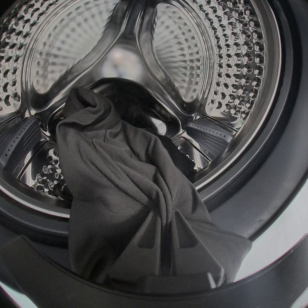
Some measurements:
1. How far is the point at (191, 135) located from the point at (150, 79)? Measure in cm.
18 cm.
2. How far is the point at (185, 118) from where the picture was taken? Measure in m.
0.30 m.
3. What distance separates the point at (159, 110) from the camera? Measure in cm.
26 cm.
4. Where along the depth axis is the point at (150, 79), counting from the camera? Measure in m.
0.20 m.
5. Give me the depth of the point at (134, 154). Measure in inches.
5 in.
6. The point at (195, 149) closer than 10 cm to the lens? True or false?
False.
